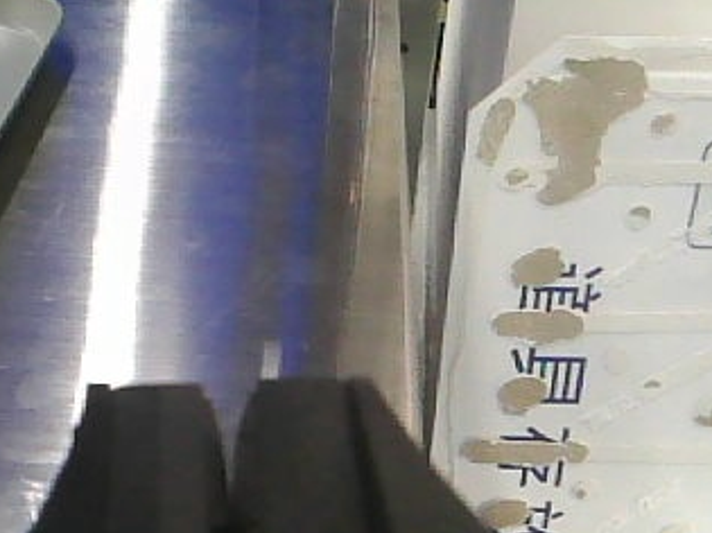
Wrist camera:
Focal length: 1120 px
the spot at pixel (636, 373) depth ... 40.3 in
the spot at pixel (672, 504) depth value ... 44.0 in
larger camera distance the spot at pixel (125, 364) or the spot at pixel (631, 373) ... the spot at pixel (631, 373)
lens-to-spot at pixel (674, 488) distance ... 43.6 in
